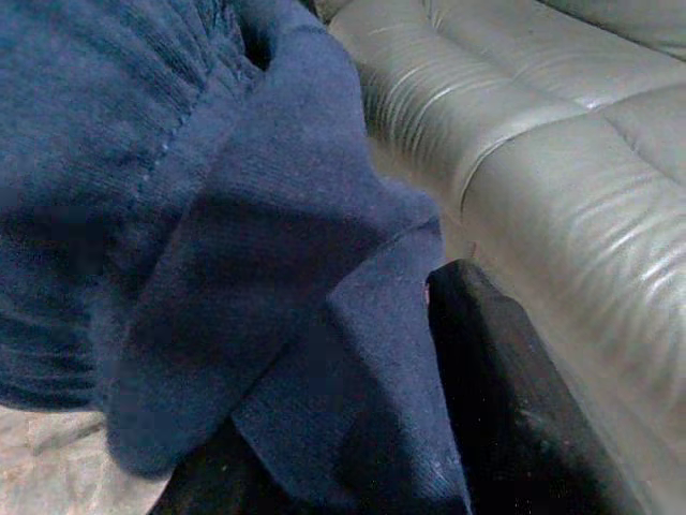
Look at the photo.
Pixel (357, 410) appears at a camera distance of 6.1 cm.
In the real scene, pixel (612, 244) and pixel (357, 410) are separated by 56.3 cm, point to point.
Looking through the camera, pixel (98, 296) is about 6.8 cm away.
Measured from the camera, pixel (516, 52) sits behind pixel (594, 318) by 29.8 cm.
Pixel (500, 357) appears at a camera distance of 6.4 cm.
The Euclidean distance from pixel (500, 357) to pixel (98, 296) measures 6.2 cm.
